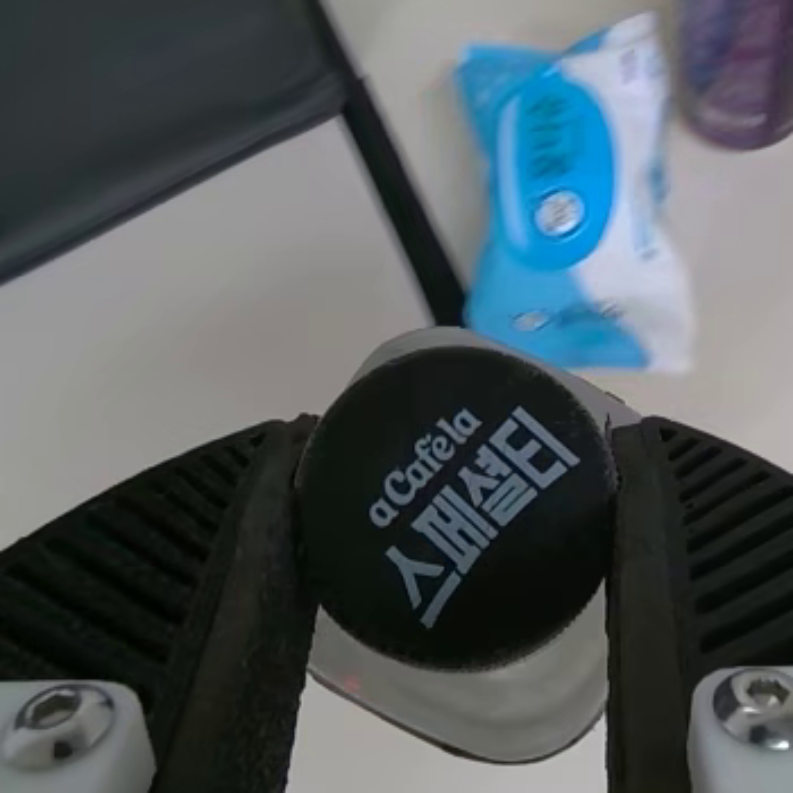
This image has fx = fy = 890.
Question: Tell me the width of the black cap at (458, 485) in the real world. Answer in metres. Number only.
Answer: 0.036

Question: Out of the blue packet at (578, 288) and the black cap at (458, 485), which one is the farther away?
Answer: blue packet

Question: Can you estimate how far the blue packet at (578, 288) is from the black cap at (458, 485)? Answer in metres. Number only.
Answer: 0.227

